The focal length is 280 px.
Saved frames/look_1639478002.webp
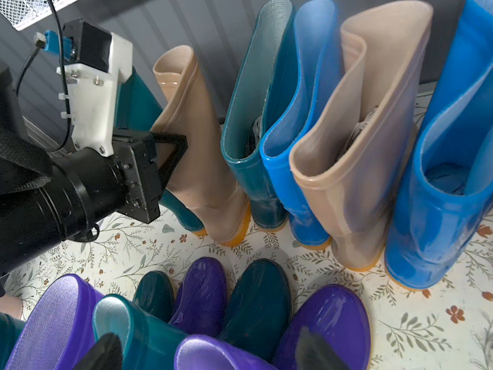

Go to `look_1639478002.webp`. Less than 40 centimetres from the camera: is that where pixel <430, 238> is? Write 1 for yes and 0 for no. 1
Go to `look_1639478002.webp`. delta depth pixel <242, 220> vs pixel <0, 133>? approx. 34 centimetres
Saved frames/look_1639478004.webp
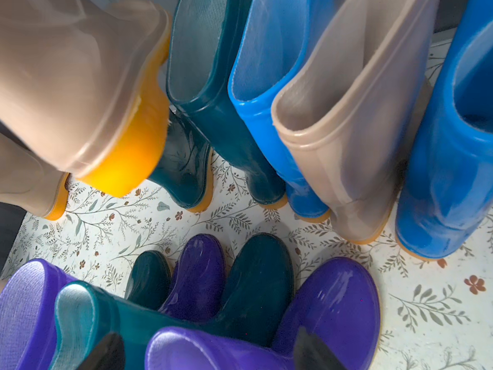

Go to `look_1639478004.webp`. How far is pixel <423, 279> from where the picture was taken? approx. 34 centimetres
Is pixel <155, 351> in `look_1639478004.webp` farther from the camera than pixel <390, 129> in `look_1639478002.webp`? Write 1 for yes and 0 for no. 0
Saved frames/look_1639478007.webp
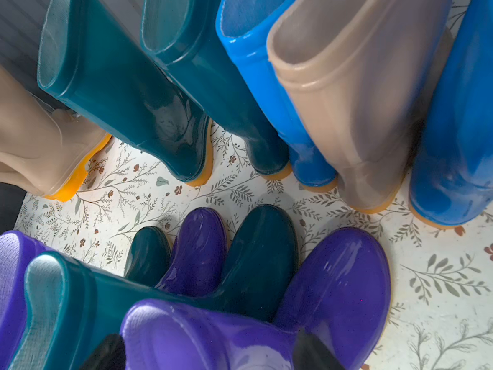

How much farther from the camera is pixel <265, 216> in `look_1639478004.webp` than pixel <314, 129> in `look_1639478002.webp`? 23 centimetres
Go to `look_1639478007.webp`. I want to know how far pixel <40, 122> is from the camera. approx. 48 centimetres
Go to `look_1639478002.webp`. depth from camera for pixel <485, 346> approx. 33 centimetres
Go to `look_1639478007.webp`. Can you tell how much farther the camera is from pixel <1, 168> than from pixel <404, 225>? approx. 16 centimetres
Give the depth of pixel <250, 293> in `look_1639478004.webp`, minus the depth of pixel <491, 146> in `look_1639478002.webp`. 16 centimetres
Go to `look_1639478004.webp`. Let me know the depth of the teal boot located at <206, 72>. approx. 20 centimetres
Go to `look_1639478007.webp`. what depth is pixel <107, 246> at approx. 49 centimetres
